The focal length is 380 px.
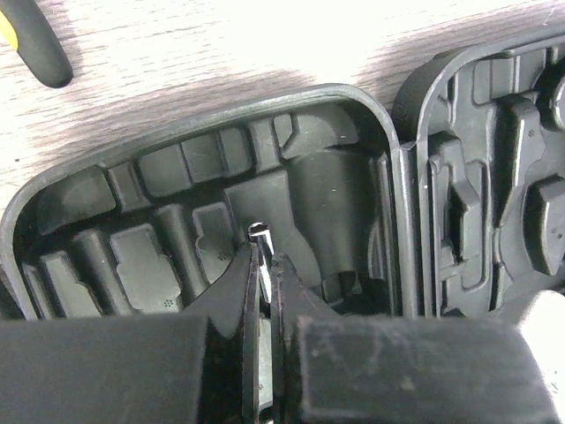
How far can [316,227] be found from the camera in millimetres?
158

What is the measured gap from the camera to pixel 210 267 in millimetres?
140

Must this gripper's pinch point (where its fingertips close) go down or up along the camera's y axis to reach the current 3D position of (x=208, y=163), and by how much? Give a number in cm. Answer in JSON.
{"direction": "up", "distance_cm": 3.6}

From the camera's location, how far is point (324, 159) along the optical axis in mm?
150

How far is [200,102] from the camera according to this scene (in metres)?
0.150

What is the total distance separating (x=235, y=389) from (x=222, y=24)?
0.432ft

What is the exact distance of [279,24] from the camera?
14.9 cm

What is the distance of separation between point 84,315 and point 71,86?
8.2cm

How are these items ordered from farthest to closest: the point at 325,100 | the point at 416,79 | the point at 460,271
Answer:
1. the point at 460,271
2. the point at 416,79
3. the point at 325,100

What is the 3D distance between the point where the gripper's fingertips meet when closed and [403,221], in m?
0.061

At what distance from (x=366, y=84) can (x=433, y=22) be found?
4.1 cm

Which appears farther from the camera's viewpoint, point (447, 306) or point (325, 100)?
point (447, 306)

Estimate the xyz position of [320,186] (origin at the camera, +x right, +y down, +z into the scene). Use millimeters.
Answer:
(15, -10, 153)

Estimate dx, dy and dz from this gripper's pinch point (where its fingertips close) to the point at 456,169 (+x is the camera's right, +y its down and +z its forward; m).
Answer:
(0.087, -0.038, 0.028)

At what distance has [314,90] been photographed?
133 millimetres

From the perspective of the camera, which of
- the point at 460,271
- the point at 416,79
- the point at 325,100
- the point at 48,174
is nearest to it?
the point at 48,174

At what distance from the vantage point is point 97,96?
0.137 meters

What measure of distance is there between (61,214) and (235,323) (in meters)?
0.084

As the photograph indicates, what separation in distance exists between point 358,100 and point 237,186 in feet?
0.178

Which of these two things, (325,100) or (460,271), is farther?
(460,271)

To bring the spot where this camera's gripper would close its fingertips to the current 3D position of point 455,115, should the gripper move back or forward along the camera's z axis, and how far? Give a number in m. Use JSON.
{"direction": "forward", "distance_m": 0.030}

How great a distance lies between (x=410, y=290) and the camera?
0.180m

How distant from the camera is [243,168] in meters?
0.139

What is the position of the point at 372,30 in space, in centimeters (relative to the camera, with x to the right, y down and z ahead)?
(3.8, -7.7, 16.2)

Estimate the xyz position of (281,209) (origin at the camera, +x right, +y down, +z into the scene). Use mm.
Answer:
(-1, -1, 147)

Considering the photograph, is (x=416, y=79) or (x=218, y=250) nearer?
(x=218, y=250)

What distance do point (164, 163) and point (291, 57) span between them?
6.9 centimetres
